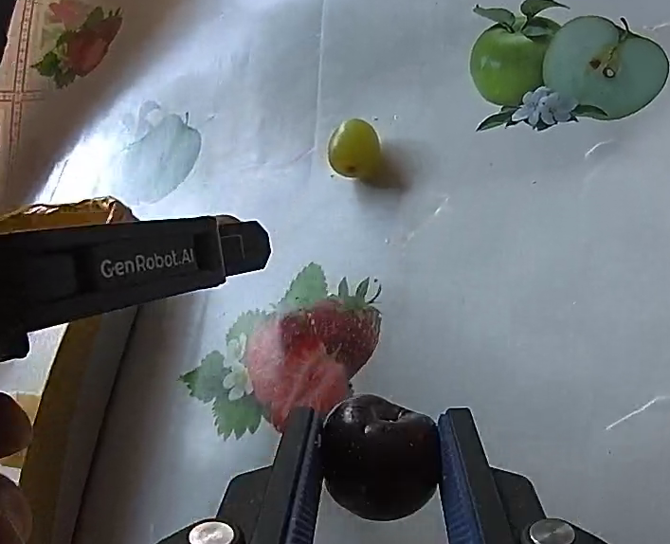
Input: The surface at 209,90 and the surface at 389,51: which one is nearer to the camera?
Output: the surface at 389,51
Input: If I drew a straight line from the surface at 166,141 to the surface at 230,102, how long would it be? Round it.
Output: 0.05 m
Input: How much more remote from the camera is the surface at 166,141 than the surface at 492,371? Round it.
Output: 0.16 m
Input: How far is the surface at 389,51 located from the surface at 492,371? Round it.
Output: 0.18 m
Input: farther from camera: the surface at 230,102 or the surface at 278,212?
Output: the surface at 230,102
